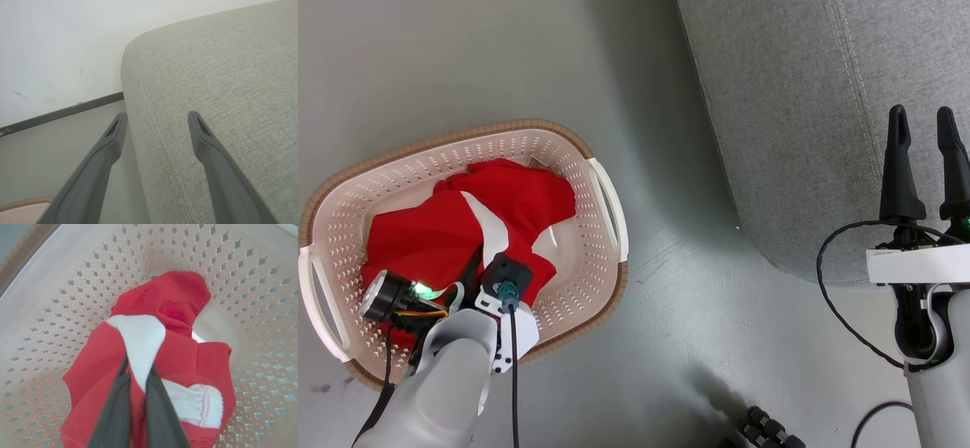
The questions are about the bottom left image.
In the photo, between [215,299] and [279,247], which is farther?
[215,299]

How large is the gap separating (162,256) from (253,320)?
13.0cm

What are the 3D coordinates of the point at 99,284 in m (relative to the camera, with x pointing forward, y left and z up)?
(0.209, 0.069, 0.072)

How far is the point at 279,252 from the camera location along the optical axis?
0.107 meters

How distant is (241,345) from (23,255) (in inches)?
9.41

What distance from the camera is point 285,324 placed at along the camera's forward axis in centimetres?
12.8

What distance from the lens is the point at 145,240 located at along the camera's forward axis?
0.180 meters

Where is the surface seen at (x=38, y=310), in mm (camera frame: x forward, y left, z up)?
(164, 125, 29)

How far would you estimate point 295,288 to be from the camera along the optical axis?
0.367 feet

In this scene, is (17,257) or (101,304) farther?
(101,304)

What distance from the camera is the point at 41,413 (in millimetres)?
183

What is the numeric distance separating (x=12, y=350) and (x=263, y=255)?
0.259 m

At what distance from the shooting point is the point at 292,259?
10.3 centimetres

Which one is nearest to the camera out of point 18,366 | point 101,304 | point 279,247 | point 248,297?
point 279,247

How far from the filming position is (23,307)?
0.148 meters

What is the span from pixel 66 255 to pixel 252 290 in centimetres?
18.6

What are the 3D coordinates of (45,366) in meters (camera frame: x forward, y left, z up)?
(0.212, 0.154, -0.045)

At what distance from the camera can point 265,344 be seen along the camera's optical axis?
0.152 m

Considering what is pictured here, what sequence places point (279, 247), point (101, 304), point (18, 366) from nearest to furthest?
1. point (279, 247)
2. point (18, 366)
3. point (101, 304)

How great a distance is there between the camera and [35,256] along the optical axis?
0.428 feet

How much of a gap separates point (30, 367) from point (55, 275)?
0.427 feet

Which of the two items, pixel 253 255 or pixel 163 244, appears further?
pixel 163 244

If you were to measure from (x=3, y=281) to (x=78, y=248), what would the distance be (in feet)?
0.247
